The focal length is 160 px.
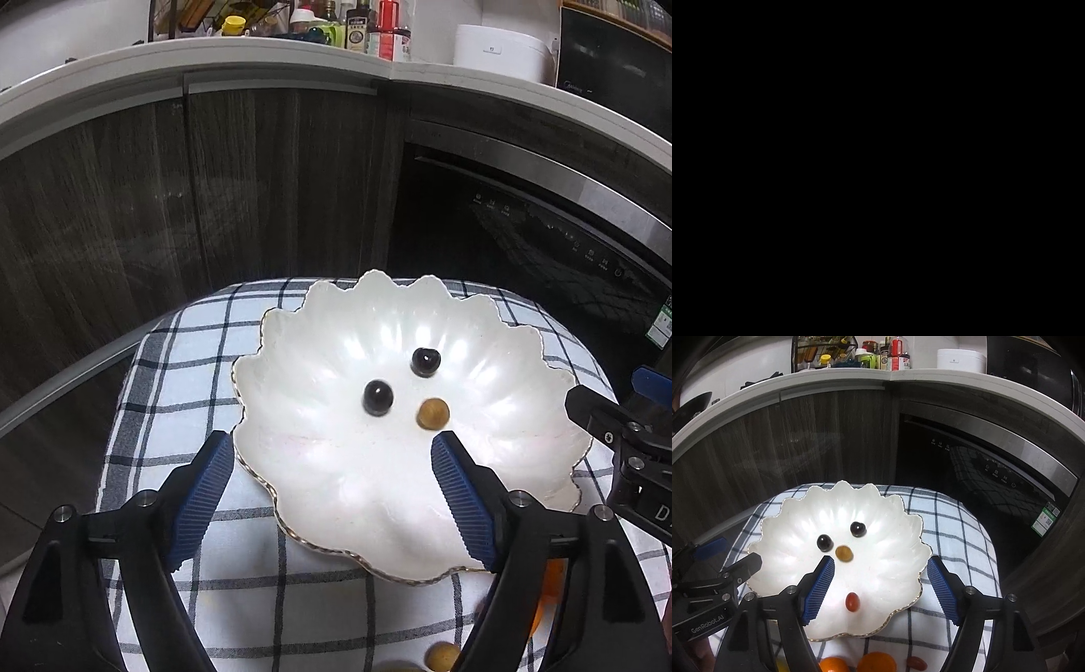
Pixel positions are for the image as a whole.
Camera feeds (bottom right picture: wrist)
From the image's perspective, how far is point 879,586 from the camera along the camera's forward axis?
0.224 m

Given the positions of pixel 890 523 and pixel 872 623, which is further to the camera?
pixel 890 523

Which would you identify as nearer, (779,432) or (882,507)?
(882,507)

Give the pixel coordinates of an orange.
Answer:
(876, 662)

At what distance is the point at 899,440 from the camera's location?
0.574 meters

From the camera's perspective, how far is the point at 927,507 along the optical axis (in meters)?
0.362

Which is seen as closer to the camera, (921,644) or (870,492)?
(921,644)

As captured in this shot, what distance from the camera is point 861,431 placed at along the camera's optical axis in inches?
20.50

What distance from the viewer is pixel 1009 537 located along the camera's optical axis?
0.327m

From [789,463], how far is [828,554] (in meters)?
0.357

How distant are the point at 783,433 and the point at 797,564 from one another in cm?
38.4

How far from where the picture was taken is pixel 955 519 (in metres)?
0.325

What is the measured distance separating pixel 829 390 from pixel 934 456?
1.312 feet

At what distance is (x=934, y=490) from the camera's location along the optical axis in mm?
536

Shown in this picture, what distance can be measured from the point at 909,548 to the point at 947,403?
15.74 inches

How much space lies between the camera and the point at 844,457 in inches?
21.53

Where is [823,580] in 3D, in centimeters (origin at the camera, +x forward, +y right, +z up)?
(9.1, -3.7, -4.3)

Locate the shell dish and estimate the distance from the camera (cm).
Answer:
(899, 542), 26.6 cm

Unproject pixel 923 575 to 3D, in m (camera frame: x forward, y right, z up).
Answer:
(0.243, 0.070, -0.102)
